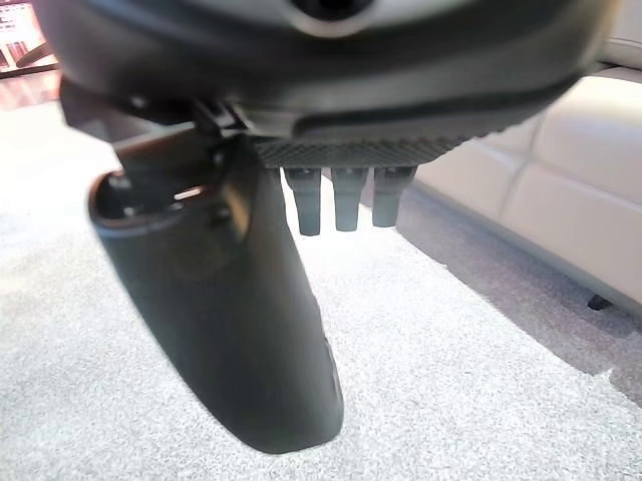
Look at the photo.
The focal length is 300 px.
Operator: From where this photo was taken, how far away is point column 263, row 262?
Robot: The depth is 67 mm.
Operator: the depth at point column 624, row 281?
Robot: It's about 488 mm away.
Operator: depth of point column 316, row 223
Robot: About 127 mm.
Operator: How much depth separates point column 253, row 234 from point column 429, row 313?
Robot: Roughly 505 mm.
